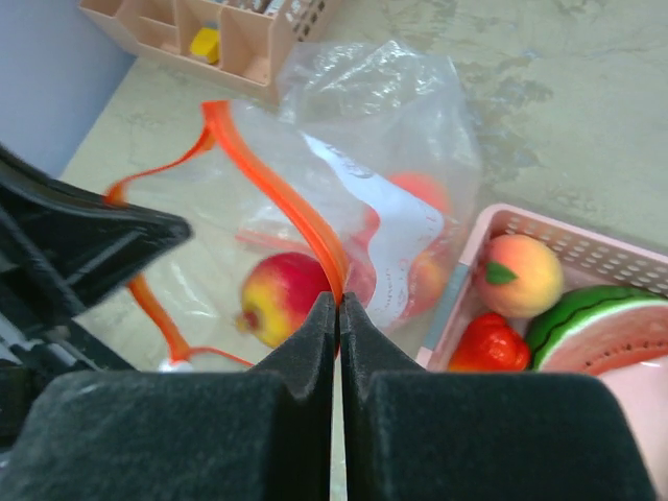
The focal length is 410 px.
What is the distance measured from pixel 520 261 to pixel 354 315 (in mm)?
277

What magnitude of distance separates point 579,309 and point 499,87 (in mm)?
279

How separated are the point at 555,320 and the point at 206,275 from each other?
395 mm

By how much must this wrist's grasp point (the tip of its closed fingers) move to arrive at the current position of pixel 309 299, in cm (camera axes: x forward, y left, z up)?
(12.7, 2.0, -1.3)

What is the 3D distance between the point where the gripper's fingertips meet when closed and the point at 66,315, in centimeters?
16.4

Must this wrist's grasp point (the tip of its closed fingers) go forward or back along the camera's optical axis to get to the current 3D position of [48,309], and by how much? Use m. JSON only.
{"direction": "forward", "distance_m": 0.062}

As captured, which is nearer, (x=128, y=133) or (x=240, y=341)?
(x=240, y=341)

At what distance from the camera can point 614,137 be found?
1.418 feet

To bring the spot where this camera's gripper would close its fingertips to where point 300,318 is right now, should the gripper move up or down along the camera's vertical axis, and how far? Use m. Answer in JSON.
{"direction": "down", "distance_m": 0.026}

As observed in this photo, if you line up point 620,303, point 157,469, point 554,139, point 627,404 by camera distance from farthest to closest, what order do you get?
point 554,139 → point 627,404 → point 620,303 → point 157,469

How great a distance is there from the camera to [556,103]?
0.46m

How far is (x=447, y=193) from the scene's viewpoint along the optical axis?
447 mm

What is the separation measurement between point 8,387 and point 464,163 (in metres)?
0.53

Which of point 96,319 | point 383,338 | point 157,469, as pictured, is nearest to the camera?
point 157,469

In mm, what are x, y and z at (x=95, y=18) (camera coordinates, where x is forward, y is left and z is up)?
(592, 359, 348)

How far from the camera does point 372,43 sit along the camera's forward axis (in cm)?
53.5

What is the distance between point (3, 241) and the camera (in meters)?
0.18

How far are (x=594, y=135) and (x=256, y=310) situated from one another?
404 mm

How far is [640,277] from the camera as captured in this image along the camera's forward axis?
351mm

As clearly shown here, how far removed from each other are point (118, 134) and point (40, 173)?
474 millimetres

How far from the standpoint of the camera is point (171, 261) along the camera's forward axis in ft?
1.76

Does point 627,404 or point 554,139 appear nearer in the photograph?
point 627,404

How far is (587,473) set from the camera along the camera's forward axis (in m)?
0.03

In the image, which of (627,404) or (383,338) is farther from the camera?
(627,404)

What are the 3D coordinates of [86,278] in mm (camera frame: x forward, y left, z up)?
(229, 144, -12)

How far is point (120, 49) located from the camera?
663 millimetres

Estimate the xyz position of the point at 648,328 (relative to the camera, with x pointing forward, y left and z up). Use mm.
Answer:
(341, -260, -61)
